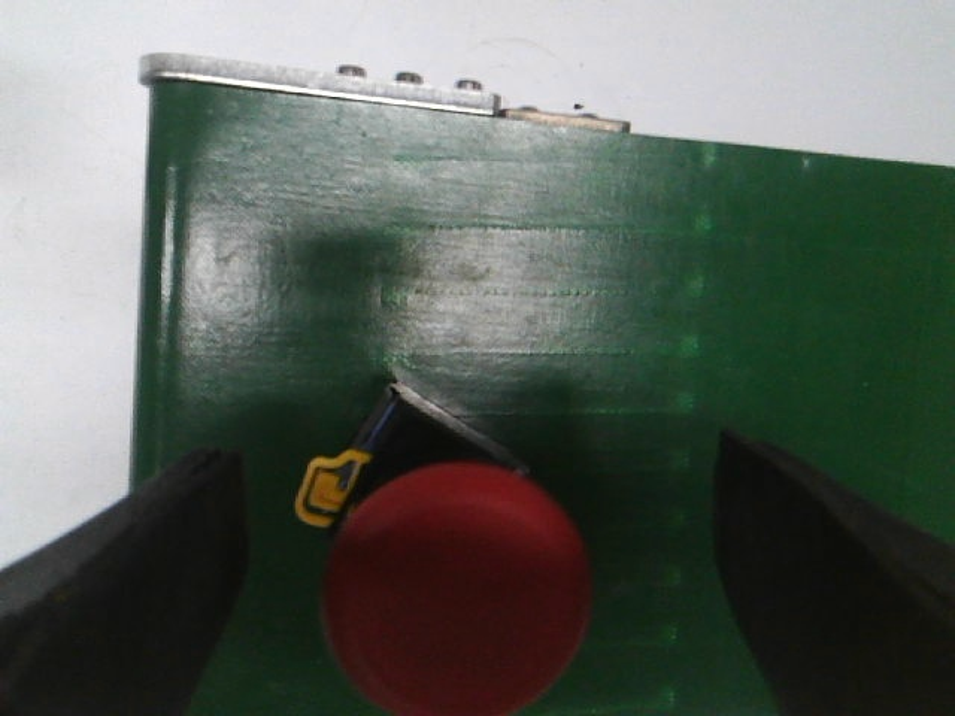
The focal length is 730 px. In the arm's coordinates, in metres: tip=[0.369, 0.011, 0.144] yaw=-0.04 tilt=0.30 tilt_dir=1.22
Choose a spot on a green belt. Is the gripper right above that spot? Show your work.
Green belt: at (521, 269)
Where the gripper would land: (469, 517)
Error right in the image ≈ 0.016 m
Error up in the image ≈ 0.043 m
Image right, in the arm's axes = (cos(yaw), sin(yaw)) = (cos(-0.04), sin(-0.04)) = (0.999, -0.040)
Image up, in the arm's axes = (-sin(yaw), cos(yaw)) = (0.040, 0.999)
Move = error right * image right + error up * image up = 0.016 * (0.999, -0.040) + 0.043 * (0.040, 0.999) = (0.018, 0.042) m
New position = tip + move = (0.369, 0.011) + (0.018, 0.042) = (0.387, 0.053) m
Distance to move = sqrt(0.018^2 + 0.042^2) = 0.046 m
Lined up (within 0.02 m)? 0.046 >= 0.02, so no
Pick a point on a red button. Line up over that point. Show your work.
Red button: at (458, 583)
Where the gripper would land: (469, 517)
Error right in the image ≈ -0.002 m
Error up in the image ≈ -0.011 m
Image right, in the arm's axes = (cos(yaw), sin(yaw)) = (cos(-0.04), sin(-0.04)) = (0.999, -0.040)
Image up, in the arm's axes = (-sin(yaw), cos(yaw)) = (0.040, 0.999)
Move = error right * image right + error up * image up = -0.002 * (0.999, -0.040) + (-0.011) * (0.040, 0.999) = (-0.002, -0.011) m
New position = tip + move = (0.369, 0.011) + (-0.002, -0.011) = (0.367, 0.000) m
Distance to move = sqrt((-0.002)^2 + (-0.011)^2) = 0.011 m
Lined up before the move (within 0.02 m)? 0.011 < 0.02, so yes
